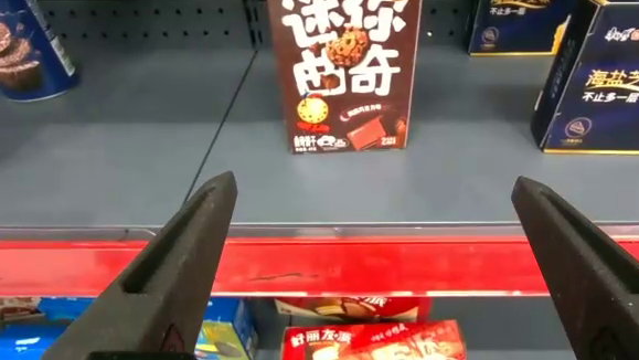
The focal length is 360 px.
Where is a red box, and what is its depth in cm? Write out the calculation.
Position in the image: (370, 351)
Edge pixels: (281, 353), (466, 353)
Size in pixels = 466 - 281 = 185 px
Physical size ≈ 24.5 cm
Distance = focal length · physical size / size in pixels = 360 · 24.5 / 185 = 47.7 cm
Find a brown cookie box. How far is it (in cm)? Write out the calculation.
Position in the image: (344, 70)
Edge pixels: (279, 75), (413, 75)
Size in pixels = 413 - 279 = 134 px
Physical size ≈ 8.9 cm
Distance = focal length · physical size / size in pixels = 360 · 8.9 / 134 = 23.9 cm
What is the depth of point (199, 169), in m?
0.275
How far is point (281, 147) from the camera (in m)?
0.290
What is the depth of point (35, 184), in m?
0.267
